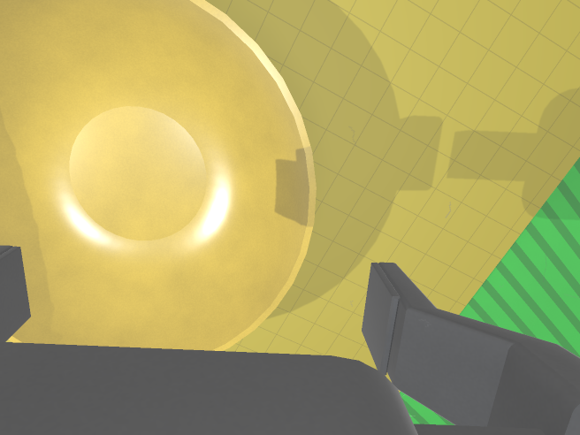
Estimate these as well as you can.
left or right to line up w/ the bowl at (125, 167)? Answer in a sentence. The bowl at (125, 167) is positioned to the gripper's left.
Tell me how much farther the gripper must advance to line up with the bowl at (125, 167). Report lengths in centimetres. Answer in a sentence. The approach-axis offset between the TCP and the bowl at (125, 167) is 12 centimetres.
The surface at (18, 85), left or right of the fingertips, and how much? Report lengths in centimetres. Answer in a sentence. To be in line with the surface at (18, 85), the fingertips should slide 10 centimetres left.
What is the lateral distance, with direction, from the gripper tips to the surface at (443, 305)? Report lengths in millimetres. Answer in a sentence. The sideways correction needed to align the end effector with the surface at (443, 305) is 133 millimetres right.
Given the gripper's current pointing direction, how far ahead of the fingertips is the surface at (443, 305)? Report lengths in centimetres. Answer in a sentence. Ignoring sideways offset, the surface at (443, 305) is ahead of the fingertips along the gripper's axis by 13 centimetres.
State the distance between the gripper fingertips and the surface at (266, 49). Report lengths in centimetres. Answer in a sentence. From the fingertips, the distance to the surface at (266, 49) comes to 14 centimetres.
